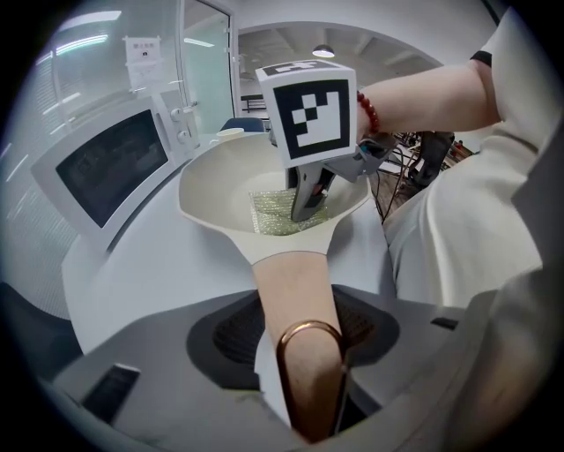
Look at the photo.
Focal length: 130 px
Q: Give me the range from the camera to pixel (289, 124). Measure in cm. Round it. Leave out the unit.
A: 7
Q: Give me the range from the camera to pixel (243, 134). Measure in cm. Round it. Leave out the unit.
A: 34
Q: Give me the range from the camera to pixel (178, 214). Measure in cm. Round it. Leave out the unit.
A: 24
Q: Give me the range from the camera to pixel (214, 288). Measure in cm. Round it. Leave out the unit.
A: 15
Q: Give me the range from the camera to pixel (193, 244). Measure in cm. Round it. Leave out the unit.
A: 19
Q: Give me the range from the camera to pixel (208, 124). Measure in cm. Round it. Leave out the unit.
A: 138
